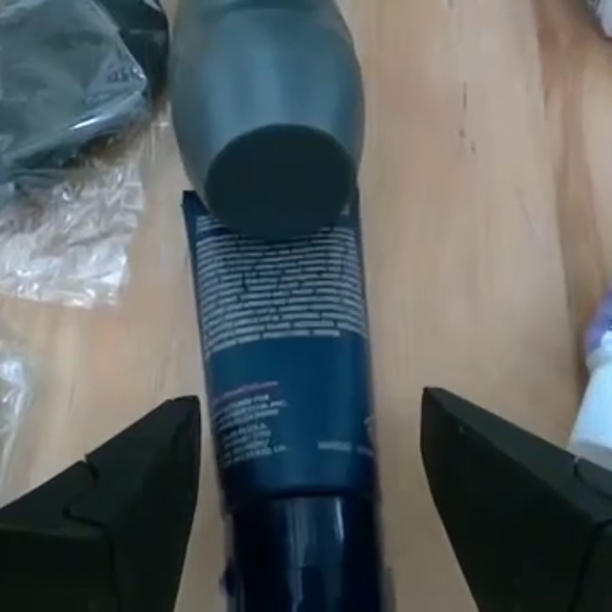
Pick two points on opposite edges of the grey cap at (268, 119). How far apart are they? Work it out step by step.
Physical size ≈ 3.8 cm
Edges: (172, 119), (362, 119)
Apparent size = 362 − 172 = 190 px
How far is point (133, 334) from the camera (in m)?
0.128
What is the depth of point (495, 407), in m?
0.118
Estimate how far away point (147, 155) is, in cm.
14.8
